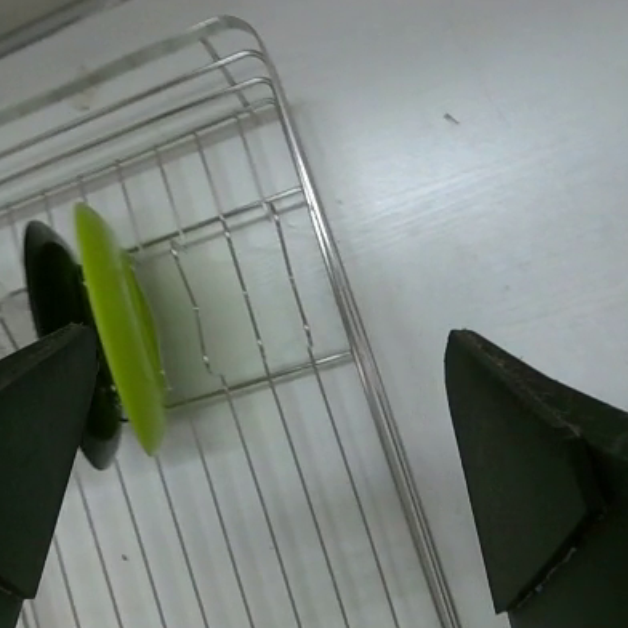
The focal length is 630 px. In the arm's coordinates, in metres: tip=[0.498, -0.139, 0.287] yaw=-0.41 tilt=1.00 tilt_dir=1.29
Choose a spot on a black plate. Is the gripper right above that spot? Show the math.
Black plate: pixel (56, 297)
Where the gripper would land: (366, 337)
Gap right in the image ≈ -0.150 m
Gap up in the image ≈ 0.021 m
Image right, in the arm's axes = (cos(yaw), sin(yaw)) = (cos(-0.41), sin(-0.41)) = (0.917, -0.399)
Image up, in the arm's axes = (-sin(yaw), cos(yaw)) = (0.399, 0.917)
Move = gap right * image right + gap up * image up = -0.150 * (0.917, -0.399) + 0.021 * (0.399, 0.917) = (-0.129, 0.079) m
New position = tip + move = (0.498, -0.139) + (-0.129, 0.079) = (0.369, -0.060) m
Length of the move = sqrt((-0.129)^2 + 0.079^2) = 0.151 m
Lined up (within 0.02 m)? 0.151 >= 0.02, so no
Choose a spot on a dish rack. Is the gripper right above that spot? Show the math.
Dish rack: pixel (271, 531)
Where the gripper would land: (366, 337)
Gap right in the image ≈ -0.066 m
Gap up in the image ≈ -0.130 m
Image right, in the arm's axes = (cos(yaw), sin(yaw)) = (cos(-0.41), sin(-0.41)) = (0.917, -0.399)
Image up, in the arm's axes = (-sin(yaw), cos(yaw)) = (0.399, 0.917)
Move = gap right * image right + gap up * image up = -0.066 * (0.917, -0.399) + (-0.130) * (0.399, 0.917) = (-0.112, -0.093) m
New position = tip + move = (0.498, -0.139) + (-0.112, -0.093) = (0.386, -0.232) m
Length of the move = sqrt((-0.112)^2 + (-0.093)^2) = 0.146 m
Lined up (within 0.02 m)? 0.146 >= 0.02, so no
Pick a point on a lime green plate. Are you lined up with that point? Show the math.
Lime green plate: pixel (120, 313)
Where the gripper would land: (366, 337)
Gap right in the image ≈ -0.108 m
Gap up in the image ≈ 0.012 m
Image right, in the arm's axes = (cos(yaw), sin(yaw)) = (cos(-0.41), sin(-0.41)) = (0.917, -0.399)
Image up, in the arm's axes = (-sin(yaw), cos(yaw)) = (0.399, 0.917)
Move = gap right * image right + gap up * image up = -0.108 * (0.917, -0.399) + 0.012 * (0.399, 0.917) = (-0.094, 0.054) m
New position = tip + move = (0.498, -0.139) + (-0.094, 0.054) = (0.404, -0.085) m
Length of the move = sqrt((-0.094)^2 + 0.054^2) = 0.108 m
Lined up (within 0.02 m)? 0.108 >= 0.02, so no
